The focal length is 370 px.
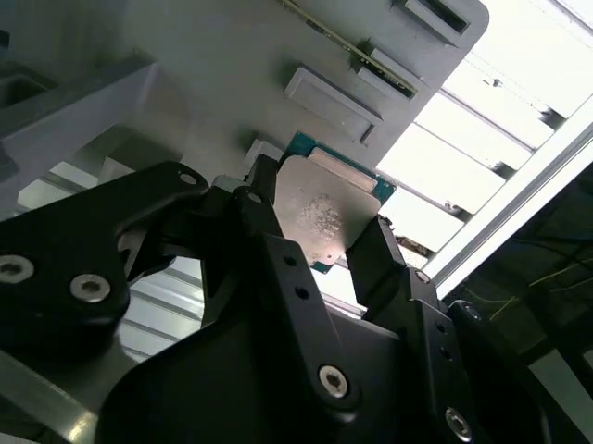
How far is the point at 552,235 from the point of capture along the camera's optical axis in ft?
3.875

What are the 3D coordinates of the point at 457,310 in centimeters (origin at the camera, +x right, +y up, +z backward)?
(4.8, -2.7, -10.9)

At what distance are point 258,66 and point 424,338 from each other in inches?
6.77

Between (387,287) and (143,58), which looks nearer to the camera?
(387,287)

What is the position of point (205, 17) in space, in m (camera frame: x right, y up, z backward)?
(-0.047, 0.107, -0.192)

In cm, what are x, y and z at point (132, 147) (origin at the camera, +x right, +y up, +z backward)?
(-9.7, 4.4, -21.8)

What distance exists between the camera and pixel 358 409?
6.0cm

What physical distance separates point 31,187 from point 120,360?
0.257 meters

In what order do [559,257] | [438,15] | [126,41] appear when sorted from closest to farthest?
1. [438,15]
2. [126,41]
3. [559,257]

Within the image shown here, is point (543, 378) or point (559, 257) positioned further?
point (543, 378)

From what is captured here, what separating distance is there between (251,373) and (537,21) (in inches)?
9.14

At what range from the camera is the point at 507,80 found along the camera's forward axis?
0.212 m

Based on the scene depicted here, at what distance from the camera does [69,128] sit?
142 mm

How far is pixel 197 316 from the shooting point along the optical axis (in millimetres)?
328

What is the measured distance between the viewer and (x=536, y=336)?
4.977ft

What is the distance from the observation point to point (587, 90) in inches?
8.38

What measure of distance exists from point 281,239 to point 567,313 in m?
1.743

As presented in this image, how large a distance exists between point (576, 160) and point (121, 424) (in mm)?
283

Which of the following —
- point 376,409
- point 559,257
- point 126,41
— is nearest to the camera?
point 376,409

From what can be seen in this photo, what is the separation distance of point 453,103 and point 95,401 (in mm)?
229

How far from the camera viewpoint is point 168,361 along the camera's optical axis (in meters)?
0.061

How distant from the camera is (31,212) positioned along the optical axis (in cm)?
6.9
